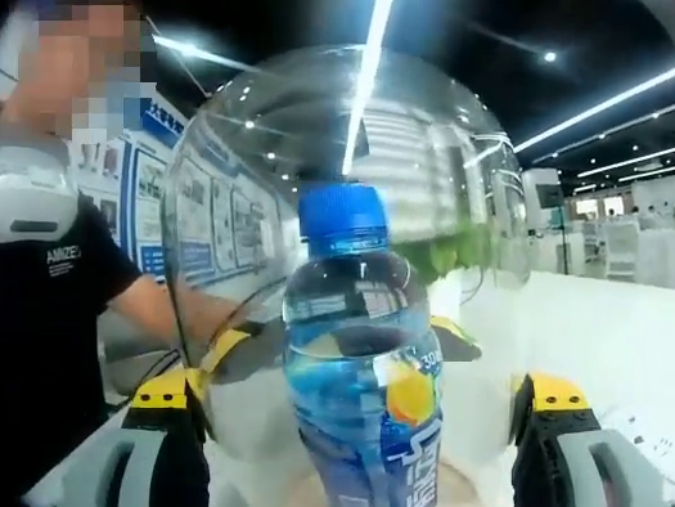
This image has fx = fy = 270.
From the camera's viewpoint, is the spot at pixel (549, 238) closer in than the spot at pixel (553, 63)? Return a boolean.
false

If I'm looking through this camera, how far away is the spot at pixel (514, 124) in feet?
10.0 feet

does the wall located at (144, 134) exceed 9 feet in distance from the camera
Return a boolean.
false

